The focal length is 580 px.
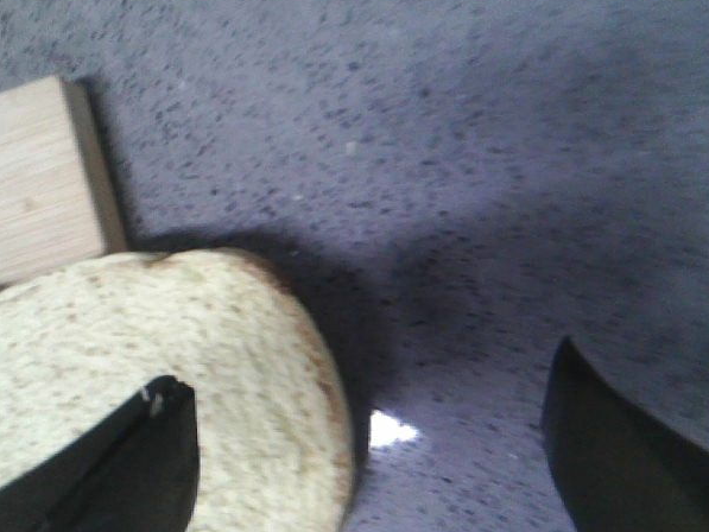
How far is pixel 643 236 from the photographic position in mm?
195

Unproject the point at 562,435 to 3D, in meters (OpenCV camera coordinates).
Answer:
(0.037, 0.030, 0.106)

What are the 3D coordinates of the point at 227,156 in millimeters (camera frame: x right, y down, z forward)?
(-47, -40, 214)

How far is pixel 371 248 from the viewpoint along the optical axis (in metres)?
0.206

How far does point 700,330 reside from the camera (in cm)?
19.1

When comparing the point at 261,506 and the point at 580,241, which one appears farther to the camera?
the point at 580,241

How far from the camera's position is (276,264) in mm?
211

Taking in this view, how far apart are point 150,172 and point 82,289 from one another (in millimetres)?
54

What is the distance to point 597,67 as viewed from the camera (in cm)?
19.9

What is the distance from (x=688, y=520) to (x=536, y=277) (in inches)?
5.29

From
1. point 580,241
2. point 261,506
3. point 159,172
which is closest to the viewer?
point 261,506

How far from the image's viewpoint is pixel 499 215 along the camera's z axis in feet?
0.659

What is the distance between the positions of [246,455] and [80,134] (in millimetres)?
126

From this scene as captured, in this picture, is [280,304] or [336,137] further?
[336,137]

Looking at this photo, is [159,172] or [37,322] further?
[159,172]

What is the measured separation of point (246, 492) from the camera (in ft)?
0.581

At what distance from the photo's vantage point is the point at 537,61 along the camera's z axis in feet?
0.663

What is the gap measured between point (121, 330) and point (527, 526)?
146mm

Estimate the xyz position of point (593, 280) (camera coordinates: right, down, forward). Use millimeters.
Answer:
(80, 5, 196)

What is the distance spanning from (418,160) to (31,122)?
13.7 centimetres

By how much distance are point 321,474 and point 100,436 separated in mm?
97

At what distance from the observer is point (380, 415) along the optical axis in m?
0.204

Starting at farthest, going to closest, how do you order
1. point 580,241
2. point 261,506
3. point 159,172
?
point 159,172 → point 580,241 → point 261,506
